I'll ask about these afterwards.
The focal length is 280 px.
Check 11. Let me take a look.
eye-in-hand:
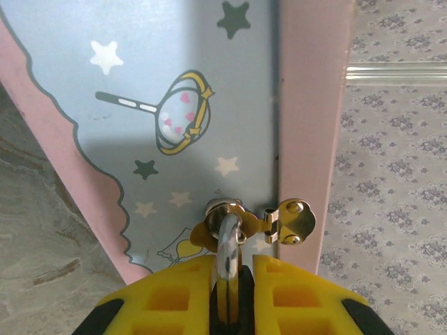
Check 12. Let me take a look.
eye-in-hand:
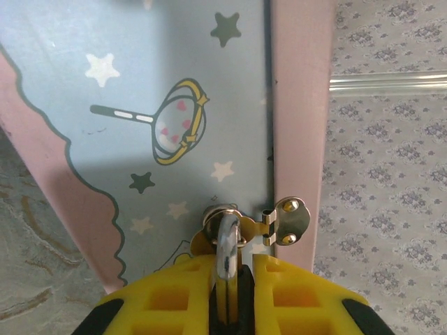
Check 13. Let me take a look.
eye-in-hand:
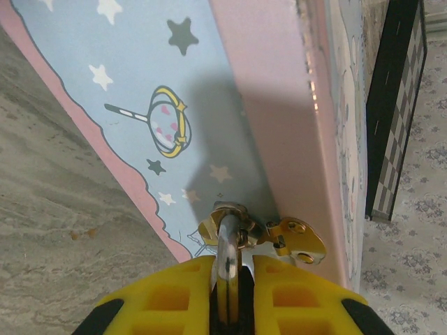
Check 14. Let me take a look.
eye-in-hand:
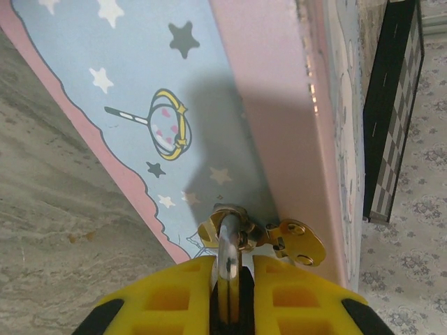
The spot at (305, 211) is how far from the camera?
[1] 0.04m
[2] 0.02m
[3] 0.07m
[3] 0.07m
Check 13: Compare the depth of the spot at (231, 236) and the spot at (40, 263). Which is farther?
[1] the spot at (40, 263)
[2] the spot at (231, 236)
[1] the spot at (40, 263)
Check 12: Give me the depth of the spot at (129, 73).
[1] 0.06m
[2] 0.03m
[1] 0.06m
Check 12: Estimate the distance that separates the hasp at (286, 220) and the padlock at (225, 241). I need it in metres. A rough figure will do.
0.02m.
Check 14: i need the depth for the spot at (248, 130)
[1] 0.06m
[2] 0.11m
[1] 0.06m
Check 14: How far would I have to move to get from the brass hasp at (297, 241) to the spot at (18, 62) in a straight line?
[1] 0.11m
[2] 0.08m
[1] 0.11m
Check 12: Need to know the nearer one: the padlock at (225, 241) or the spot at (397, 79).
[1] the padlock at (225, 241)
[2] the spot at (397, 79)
[1] the padlock at (225, 241)
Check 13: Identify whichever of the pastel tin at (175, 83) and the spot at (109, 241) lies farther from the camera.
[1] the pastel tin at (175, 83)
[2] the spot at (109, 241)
[2] the spot at (109, 241)
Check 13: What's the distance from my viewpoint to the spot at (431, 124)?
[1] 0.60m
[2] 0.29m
[1] 0.60m
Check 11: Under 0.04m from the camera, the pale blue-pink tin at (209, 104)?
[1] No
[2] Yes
[1] No
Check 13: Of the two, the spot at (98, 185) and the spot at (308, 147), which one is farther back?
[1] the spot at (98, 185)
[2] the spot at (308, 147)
[1] the spot at (98, 185)
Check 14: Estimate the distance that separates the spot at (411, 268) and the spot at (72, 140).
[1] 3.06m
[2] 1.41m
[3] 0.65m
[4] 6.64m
[3] 0.65m
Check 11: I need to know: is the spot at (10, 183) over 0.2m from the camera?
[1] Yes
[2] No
[2] No
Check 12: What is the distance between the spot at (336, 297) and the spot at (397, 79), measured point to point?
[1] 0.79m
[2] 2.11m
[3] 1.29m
[1] 0.79m
